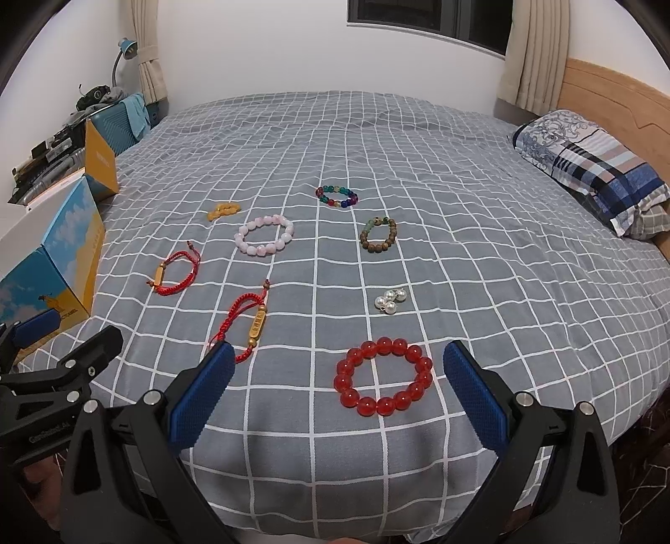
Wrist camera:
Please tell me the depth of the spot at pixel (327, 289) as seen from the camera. 10.1 inches
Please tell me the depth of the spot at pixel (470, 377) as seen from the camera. 3.2 inches
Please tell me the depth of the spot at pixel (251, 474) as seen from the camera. 5.0 inches
